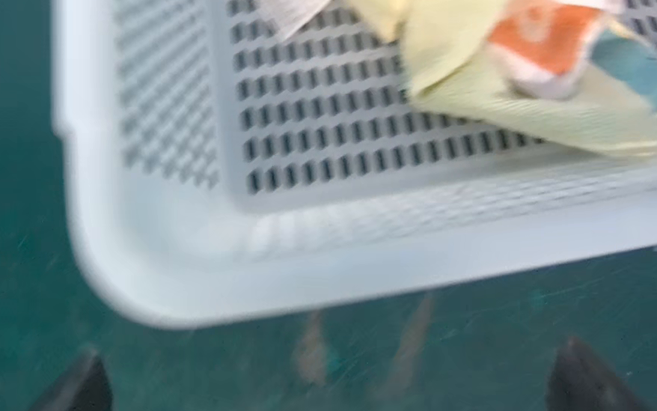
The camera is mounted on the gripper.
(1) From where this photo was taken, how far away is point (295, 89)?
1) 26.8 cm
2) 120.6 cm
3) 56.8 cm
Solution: 1) 26.8 cm
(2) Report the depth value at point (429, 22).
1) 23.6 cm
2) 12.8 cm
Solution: 1) 23.6 cm
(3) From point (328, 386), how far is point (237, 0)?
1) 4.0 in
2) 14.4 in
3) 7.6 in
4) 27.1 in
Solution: 3) 7.6 in
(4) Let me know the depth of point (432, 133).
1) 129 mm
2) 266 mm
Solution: 2) 266 mm
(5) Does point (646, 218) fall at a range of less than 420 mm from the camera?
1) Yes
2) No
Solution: 1) Yes
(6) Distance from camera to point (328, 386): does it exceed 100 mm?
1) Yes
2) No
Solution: 1) Yes
